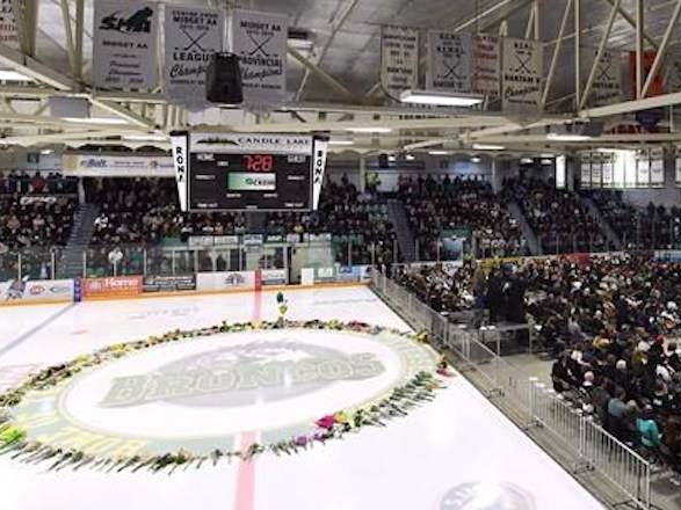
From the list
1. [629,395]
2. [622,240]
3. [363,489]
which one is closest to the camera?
[363,489]

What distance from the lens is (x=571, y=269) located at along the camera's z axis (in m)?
19.6

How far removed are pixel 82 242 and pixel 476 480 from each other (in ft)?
71.6

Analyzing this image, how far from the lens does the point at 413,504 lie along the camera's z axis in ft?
20.5

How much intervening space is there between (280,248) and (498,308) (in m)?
11.1

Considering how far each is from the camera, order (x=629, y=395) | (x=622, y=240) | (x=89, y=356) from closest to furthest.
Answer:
(x=629, y=395), (x=89, y=356), (x=622, y=240)

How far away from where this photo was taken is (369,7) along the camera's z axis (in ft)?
35.9

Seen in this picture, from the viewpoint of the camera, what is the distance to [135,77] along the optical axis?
705 centimetres

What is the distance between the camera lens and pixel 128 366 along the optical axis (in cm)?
1169

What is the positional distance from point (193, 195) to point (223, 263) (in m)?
9.43

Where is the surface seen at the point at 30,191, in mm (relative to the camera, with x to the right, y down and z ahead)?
(-14484, -2957, 26387)

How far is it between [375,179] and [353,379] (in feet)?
72.8

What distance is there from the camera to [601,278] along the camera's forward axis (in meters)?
17.8

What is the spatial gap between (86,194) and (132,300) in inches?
376

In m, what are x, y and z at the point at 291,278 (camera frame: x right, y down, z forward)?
(-1.95, 0.95, 22.55)

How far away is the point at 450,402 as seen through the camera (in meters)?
9.31

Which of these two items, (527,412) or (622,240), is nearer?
(527,412)

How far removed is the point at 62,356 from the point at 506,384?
9595 mm

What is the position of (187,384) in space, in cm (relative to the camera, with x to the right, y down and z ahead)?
(-285, 241, 1049)

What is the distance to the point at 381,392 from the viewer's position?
32.3ft

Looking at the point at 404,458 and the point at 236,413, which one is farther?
the point at 236,413

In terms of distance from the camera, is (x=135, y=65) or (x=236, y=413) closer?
(x=135, y=65)

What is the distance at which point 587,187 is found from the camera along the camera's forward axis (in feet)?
79.5
